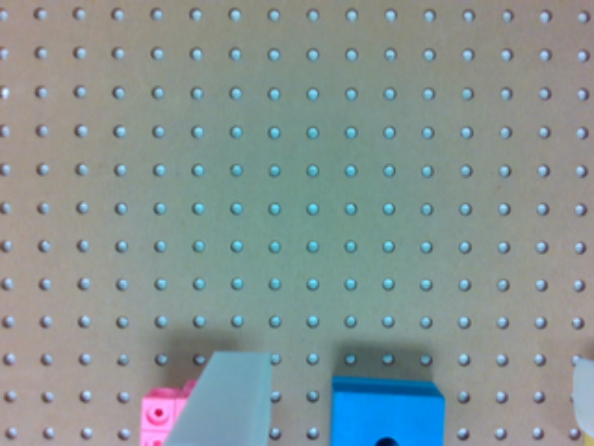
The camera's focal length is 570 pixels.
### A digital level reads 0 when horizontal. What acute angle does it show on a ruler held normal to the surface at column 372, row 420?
Roughly 89 degrees

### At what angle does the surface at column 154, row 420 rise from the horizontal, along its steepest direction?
Roughly 3 degrees

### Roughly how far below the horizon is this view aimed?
Roughly 88 degrees

